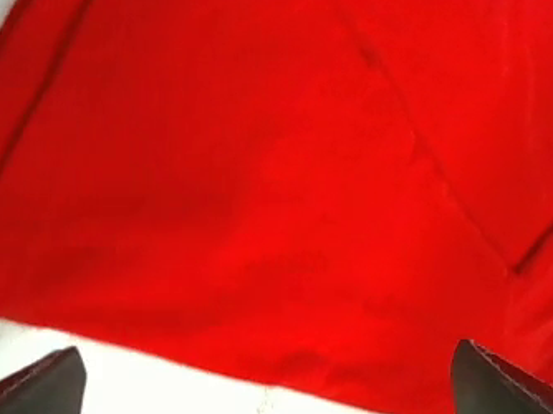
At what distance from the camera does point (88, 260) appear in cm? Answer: 21.4 cm
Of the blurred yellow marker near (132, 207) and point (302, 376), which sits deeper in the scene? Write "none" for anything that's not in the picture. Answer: none
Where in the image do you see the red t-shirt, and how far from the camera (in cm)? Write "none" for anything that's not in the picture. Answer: (313, 126), 26.3 cm
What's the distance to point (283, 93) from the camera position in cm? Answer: 24.5 cm
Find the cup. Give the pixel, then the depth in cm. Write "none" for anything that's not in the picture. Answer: none
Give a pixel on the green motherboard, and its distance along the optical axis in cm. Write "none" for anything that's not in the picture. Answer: none
